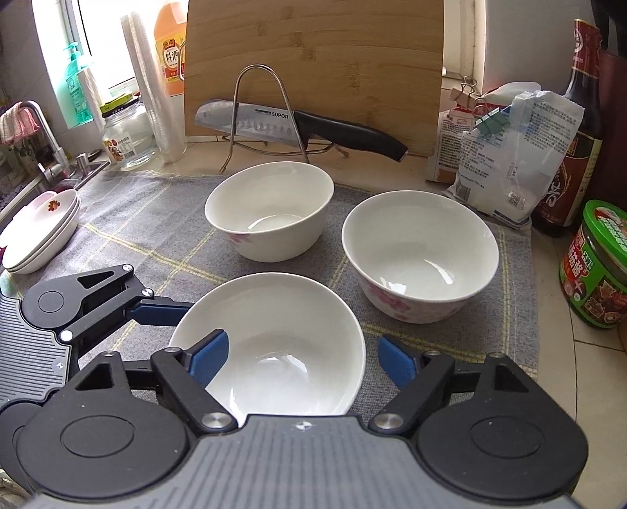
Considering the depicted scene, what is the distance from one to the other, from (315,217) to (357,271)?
6.1 cm

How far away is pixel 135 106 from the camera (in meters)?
0.429

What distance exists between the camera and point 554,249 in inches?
8.91

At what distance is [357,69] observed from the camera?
0.255 metres

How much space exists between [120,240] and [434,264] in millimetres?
353

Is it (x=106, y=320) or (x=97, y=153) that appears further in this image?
(x=97, y=153)

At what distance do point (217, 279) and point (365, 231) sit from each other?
0.441ft

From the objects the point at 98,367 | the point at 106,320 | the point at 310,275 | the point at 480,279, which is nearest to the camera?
the point at 98,367

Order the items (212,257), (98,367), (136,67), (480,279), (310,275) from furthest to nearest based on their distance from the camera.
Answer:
(136,67), (212,257), (310,275), (480,279), (98,367)

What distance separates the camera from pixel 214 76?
0.323 m

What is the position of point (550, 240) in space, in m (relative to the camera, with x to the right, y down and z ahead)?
(0.273, -0.031, 0.235)

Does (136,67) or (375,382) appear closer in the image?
(375,382)

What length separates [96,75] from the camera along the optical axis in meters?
0.390

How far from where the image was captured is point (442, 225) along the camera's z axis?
0.214 m

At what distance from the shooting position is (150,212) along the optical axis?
0.351 metres

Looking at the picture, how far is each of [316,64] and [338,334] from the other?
28.8 centimetres

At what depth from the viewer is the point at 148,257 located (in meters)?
0.284

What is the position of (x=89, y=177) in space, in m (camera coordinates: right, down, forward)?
(-0.491, -0.209, 0.510)

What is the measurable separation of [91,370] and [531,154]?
337mm

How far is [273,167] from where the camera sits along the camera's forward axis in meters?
0.276

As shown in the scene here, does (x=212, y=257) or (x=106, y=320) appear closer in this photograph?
(x=106, y=320)

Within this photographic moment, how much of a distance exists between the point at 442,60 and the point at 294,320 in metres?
0.284

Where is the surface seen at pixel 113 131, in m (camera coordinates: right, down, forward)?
(-0.362, -0.261, 0.422)
